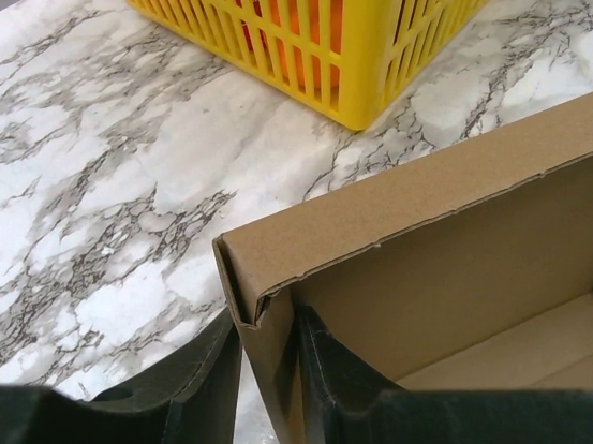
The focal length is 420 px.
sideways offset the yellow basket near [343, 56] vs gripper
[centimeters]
right by 3.7

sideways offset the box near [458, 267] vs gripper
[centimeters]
right by 7.7

